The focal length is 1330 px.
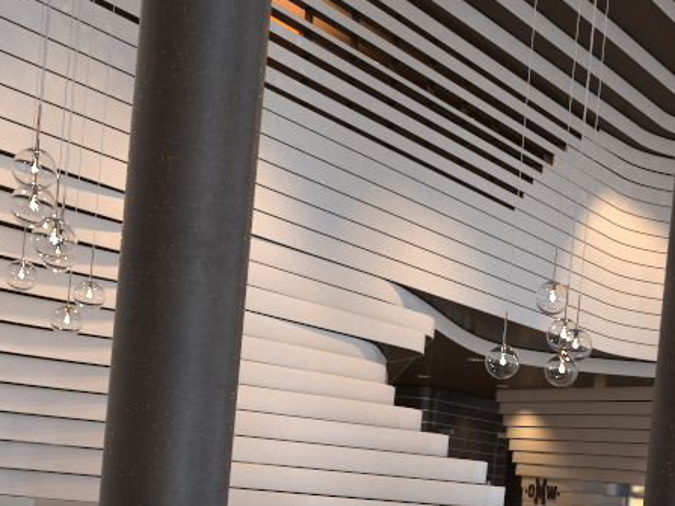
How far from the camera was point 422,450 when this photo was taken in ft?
32.9

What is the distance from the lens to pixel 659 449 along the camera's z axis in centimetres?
753

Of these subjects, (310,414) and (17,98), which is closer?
(17,98)

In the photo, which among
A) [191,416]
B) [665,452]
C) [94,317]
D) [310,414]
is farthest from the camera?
[310,414]

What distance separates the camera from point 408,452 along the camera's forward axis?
32.7 feet

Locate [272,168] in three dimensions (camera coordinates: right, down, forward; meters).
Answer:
(-0.46, -0.59, 10.03)

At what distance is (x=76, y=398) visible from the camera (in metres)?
8.88

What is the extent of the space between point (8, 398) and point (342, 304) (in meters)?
2.98

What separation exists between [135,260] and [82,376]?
505 cm

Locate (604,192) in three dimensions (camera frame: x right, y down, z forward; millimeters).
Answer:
(2944, -677, 14885)

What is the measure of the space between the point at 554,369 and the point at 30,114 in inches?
138

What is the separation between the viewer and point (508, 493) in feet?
64.8

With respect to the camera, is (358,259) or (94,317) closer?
(94,317)

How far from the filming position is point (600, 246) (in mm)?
14798

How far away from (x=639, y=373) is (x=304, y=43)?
22.8 ft

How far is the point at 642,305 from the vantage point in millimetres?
15357

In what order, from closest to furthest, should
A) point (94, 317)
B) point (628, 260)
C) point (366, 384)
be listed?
point (94, 317)
point (366, 384)
point (628, 260)

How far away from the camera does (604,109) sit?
47.3 ft

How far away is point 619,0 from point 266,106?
4.25m

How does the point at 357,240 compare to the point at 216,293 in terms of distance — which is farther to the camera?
the point at 357,240

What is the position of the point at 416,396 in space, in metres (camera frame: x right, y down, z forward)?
(1.20, 2.18, 20.63)

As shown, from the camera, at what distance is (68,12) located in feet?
27.8

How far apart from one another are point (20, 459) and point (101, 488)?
5.11 metres
